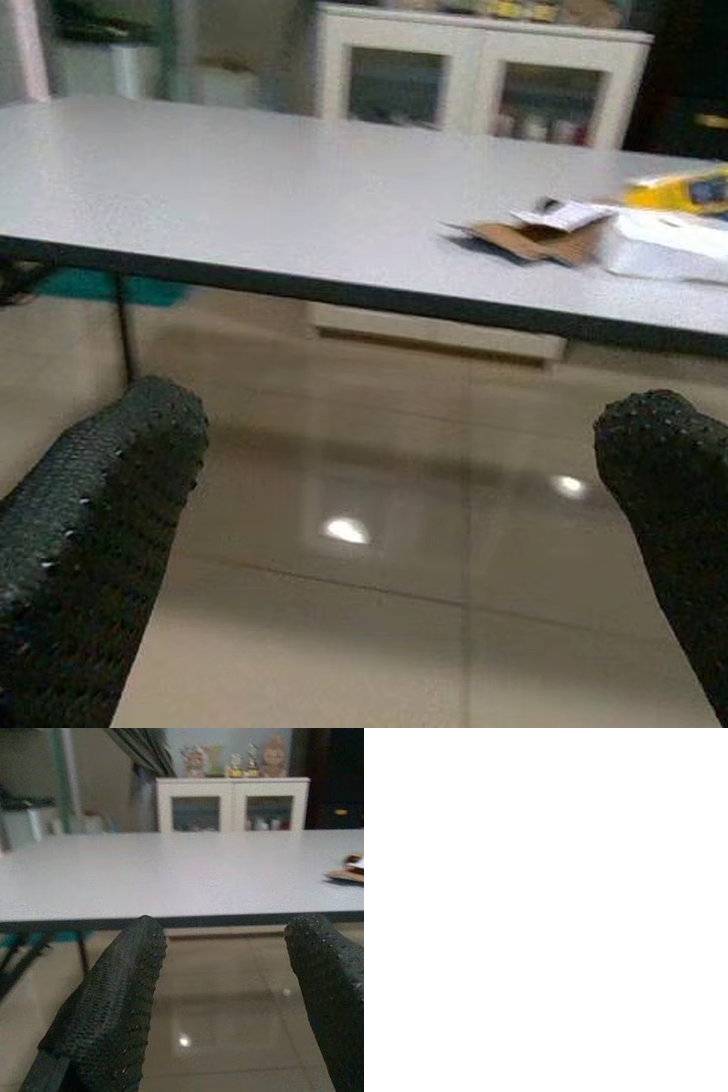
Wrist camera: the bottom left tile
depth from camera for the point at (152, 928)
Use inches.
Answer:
roughly 4 in
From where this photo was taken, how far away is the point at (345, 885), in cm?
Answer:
roughly 48 cm
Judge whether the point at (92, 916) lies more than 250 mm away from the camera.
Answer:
yes
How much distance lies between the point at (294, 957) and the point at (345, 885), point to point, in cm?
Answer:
roughly 45 cm
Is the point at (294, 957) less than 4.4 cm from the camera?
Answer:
no
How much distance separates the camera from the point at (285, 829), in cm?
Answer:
roughly 148 cm
